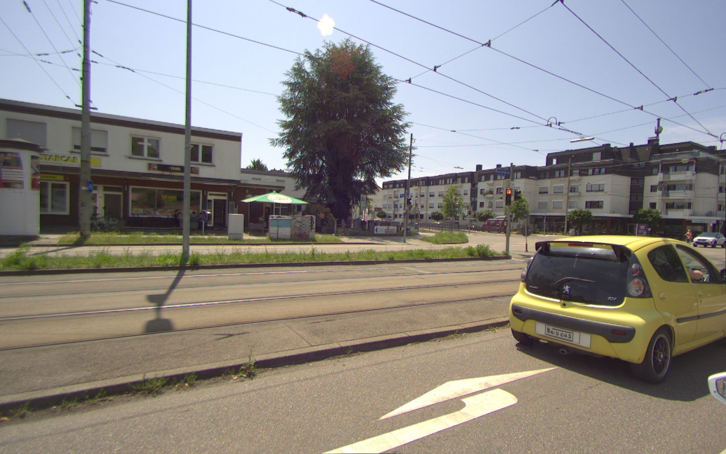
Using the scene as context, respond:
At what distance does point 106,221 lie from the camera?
21292mm

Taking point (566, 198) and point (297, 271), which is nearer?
point (297, 271)

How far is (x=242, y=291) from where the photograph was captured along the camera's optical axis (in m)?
7.15

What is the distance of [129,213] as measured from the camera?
25.3m

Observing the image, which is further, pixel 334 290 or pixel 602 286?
pixel 334 290

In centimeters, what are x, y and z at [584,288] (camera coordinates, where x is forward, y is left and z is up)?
(404, -238, -61)

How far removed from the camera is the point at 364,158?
3635cm

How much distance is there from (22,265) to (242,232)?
15889mm

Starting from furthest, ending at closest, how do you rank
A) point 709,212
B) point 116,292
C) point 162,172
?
point 709,212
point 162,172
point 116,292

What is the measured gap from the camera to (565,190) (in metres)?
61.3

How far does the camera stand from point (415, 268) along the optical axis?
11.2 m

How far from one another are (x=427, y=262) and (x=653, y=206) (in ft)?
203

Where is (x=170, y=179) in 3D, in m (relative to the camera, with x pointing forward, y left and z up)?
(26.50, 13.91, 3.45)

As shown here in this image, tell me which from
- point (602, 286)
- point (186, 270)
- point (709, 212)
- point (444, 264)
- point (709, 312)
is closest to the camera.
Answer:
point (602, 286)

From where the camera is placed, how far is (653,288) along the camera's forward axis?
385cm

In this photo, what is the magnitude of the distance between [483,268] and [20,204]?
1904 centimetres

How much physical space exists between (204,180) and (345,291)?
842 inches

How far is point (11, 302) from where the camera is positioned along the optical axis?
5644 millimetres

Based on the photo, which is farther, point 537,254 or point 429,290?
point 429,290

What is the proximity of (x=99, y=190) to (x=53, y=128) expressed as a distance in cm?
471

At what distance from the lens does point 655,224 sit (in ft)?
202

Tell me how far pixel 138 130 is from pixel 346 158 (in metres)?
19.1

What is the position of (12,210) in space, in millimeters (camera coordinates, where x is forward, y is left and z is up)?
(15662, 14876, 789)
